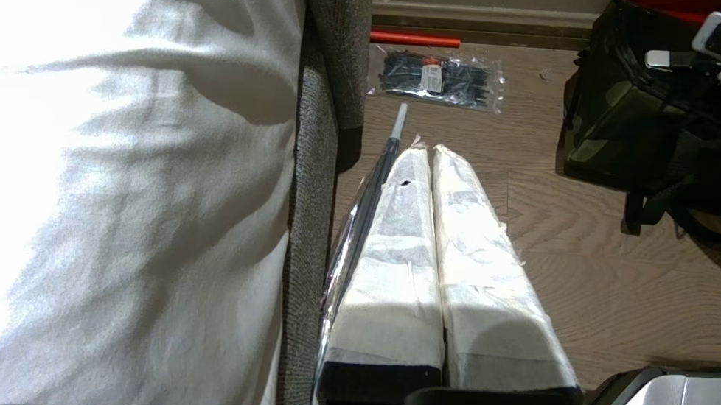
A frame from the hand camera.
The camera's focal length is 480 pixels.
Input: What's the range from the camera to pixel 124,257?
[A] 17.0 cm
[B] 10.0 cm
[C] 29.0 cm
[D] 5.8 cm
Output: [A]
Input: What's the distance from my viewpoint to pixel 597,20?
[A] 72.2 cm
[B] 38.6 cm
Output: [A]
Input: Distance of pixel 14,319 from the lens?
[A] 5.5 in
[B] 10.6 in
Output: [A]
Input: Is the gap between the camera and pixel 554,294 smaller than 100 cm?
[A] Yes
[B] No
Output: [A]
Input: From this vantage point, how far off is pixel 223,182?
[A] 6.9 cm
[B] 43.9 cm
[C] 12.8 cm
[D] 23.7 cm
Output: [D]
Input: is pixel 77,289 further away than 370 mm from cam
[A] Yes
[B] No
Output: [B]
